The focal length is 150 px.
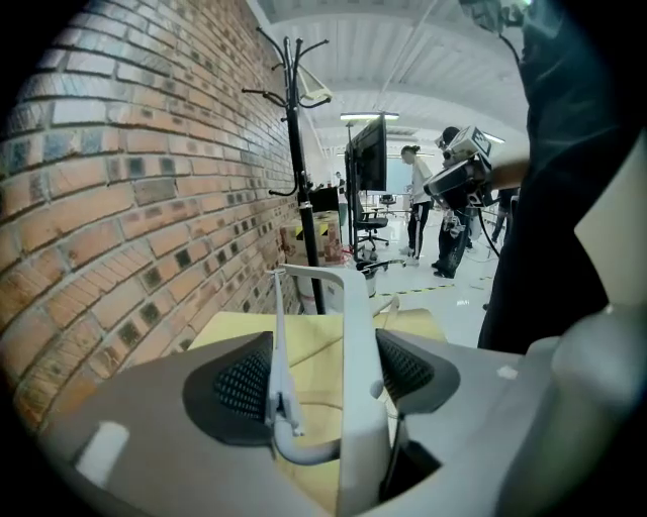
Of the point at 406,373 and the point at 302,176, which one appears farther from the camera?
the point at 302,176

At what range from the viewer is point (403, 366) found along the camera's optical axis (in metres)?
0.075

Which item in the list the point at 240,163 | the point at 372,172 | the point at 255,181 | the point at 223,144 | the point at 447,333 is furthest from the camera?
the point at 372,172

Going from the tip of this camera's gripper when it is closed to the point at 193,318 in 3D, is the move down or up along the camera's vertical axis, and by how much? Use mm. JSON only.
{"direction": "down", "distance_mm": 111}

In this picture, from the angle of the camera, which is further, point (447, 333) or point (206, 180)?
point (447, 333)

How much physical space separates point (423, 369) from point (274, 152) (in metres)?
1.217

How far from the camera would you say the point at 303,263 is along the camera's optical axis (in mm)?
1070

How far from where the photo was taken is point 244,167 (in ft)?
1.911

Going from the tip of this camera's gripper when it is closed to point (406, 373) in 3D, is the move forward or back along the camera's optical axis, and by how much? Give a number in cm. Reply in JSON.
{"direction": "back", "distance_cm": 3.7}

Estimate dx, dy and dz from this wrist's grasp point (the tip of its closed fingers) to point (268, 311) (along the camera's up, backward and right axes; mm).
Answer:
(-237, -661, -298)

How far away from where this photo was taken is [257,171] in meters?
0.703

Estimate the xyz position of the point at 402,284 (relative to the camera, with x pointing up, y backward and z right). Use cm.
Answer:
(-28.9, -153.2, 87.2)

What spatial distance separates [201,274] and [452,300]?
1.863m

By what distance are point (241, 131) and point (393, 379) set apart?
0.887 metres

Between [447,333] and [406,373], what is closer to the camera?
[406,373]

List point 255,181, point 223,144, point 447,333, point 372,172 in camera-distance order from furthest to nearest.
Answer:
point 372,172 → point 447,333 → point 255,181 → point 223,144

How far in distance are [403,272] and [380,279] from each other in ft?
1.145

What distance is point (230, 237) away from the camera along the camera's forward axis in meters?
0.517

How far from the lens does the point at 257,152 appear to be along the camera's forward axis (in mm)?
688

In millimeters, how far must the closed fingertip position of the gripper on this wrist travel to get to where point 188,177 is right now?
510

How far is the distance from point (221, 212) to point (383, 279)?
1.631 metres

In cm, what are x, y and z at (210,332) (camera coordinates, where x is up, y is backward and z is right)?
(-20.8, -34.2, -30.8)

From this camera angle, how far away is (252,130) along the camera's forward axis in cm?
61.1

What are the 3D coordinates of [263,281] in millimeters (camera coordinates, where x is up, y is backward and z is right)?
(-121, -751, -303)

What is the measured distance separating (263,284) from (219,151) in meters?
0.616

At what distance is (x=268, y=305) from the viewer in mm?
781

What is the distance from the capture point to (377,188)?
1.263 meters
